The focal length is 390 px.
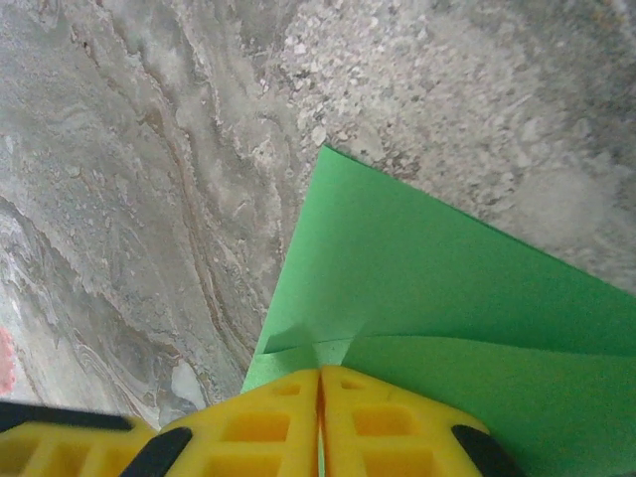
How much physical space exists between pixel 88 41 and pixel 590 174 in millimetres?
162

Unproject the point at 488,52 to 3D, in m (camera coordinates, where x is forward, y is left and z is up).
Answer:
(0.061, -0.027, 0.030)

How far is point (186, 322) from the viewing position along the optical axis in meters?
0.130

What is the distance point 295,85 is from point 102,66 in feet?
0.301

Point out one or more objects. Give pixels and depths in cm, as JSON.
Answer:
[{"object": "folded layers", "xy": [447, 288], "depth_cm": 7.2}]

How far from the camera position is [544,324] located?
63 millimetres

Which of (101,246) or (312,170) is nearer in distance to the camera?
(312,170)

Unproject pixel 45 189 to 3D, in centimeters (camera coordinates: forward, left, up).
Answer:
(19.1, 13.6, 2.5)

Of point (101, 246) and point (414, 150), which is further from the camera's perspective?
point (101, 246)

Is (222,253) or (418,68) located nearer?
(418,68)

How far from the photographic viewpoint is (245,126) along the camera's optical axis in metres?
0.098

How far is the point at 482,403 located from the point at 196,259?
0.088 m

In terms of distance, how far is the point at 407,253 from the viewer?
0.075m

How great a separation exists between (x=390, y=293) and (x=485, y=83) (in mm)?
42

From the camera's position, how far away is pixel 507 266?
6.5 centimetres

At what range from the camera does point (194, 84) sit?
0.352 ft

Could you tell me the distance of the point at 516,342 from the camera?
6.6 centimetres

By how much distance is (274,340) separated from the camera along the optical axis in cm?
10.3
